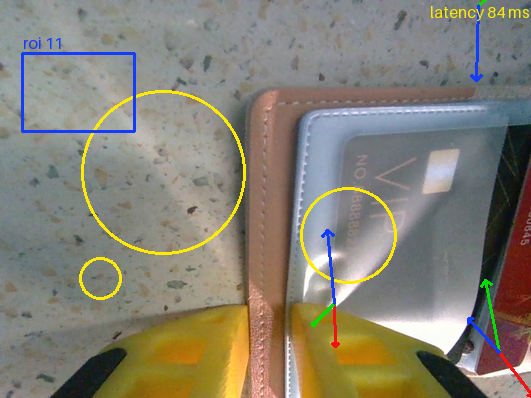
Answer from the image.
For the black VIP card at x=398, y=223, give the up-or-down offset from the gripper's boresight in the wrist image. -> 3 cm up
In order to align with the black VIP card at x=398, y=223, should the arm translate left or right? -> right
